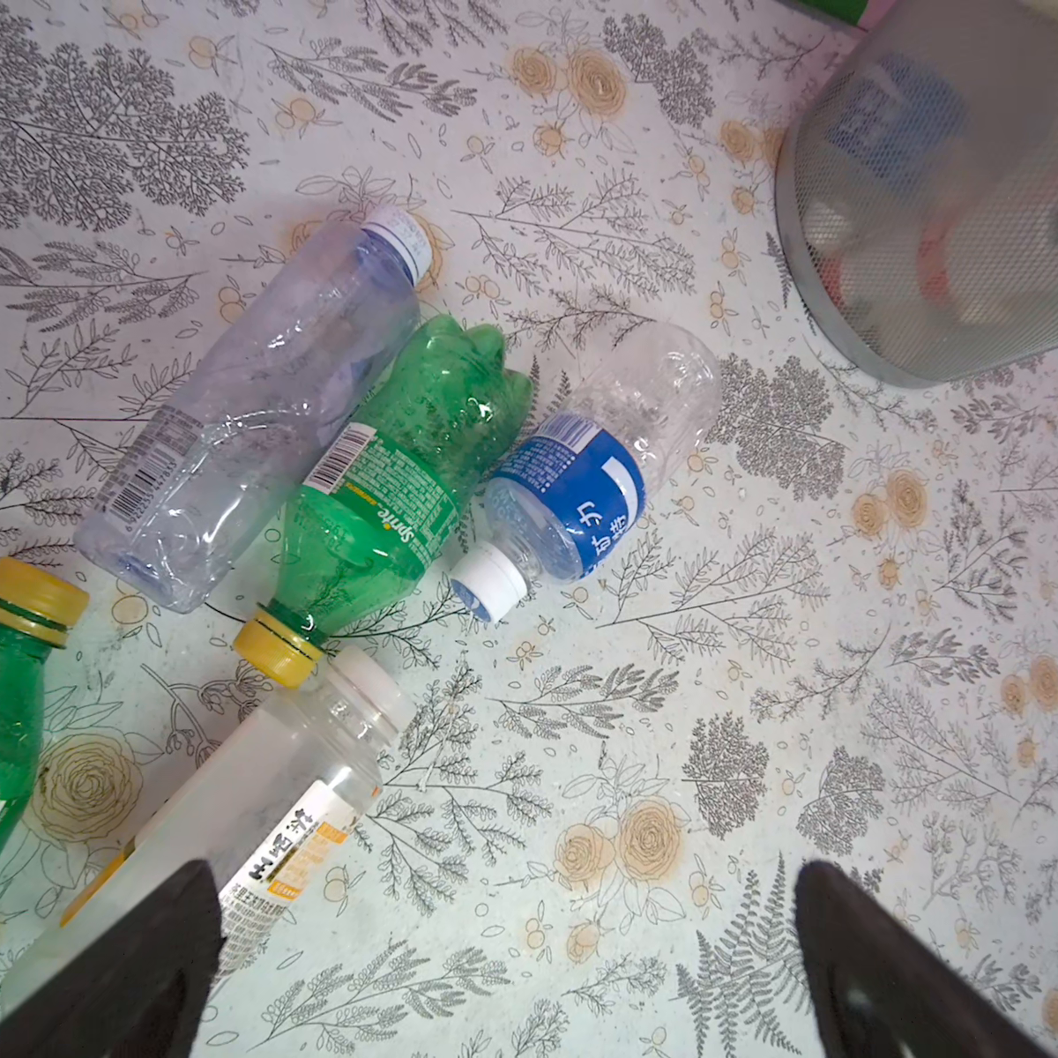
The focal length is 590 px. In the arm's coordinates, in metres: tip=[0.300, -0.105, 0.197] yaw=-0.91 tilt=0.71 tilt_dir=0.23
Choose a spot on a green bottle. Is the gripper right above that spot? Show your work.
Green bottle: at (398, 477)
Spot straight below the gripper: (378, 762)
Offset right in the image ≈ 0.001 m
Offset up in the image ≈ 0.101 m
Image right, in the arm's axes = (cos(yaw), sin(yaw)) = (cos(-0.91), sin(-0.91)) = (0.614, -0.790)
Image up, in the arm's axes = (-sin(yaw), cos(yaw)) = (0.790, 0.614)
Move = offset right · image right + offset up · image up = 0.001 · (0.614, -0.790) + 0.101 · (0.790, 0.614) = (0.080, 0.061) m
Goal = tip + move = (0.300, -0.105) + (0.080, 0.061) = (0.380, -0.044) m
Length of the move = √(0.080² + 0.061²) = 0.101 m
Lined up (within 0.02 m)? 0.101 ≥ 0.02, so no
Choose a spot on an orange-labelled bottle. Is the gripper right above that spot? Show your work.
Orange-labelled bottle: at (276, 815)
Spot straight below the gripper: (378, 762)
Offset right in the image ≈ -0.035 m
Offset up in the image ≈ -0.013 m
Image right, in the arm's axes = (cos(yaw), sin(yaw)) = (cos(-0.91), sin(-0.91)) = (0.614, -0.790)
Image up, in the arm's axes = (-sin(yaw), cos(yaw)) = (0.790, 0.614)
Move = offset right · image right + offset up · image up = -0.035 · (0.614, -0.790) + (-0.013) · (0.790, 0.614) = (-0.032, 0.020) m
Goal = tip + move = (0.300, -0.105) + (-0.032, 0.020) = (0.268, -0.085) m
Length of the move = √((-0.032)² + 0.020²) = 0.038 m
Lined up (within 0.02 m)? 0.038 ≥ 0.02, so no
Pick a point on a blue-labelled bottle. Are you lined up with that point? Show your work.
Blue-labelled bottle: at (584, 485)
Spot straight below the gripper: (378, 762)
Offset right in the image ≈ 0.080 m
Offset up in the image ≈ 0.105 m
Image right, in the arm's axes = (cos(yaw), sin(yaw)) = (cos(-0.91), sin(-0.91)) = (0.614, -0.790)
Image up, in the arm's axes = (-sin(yaw), cos(yaw)) = (0.790, 0.614)
Move = offset right · image right + offset up · image up = 0.080 · (0.614, -0.790) + 0.105 · (0.790, 0.614) = (0.132, 0.001) m
Goal = tip + move = (0.300, -0.105) + (0.132, 0.001) = (0.432, -0.104) m
Length of the move = √(0.132² + 0.001²) = 0.132 m
Lined up (within 0.02 m)? 0.132 ≥ 0.02, so no
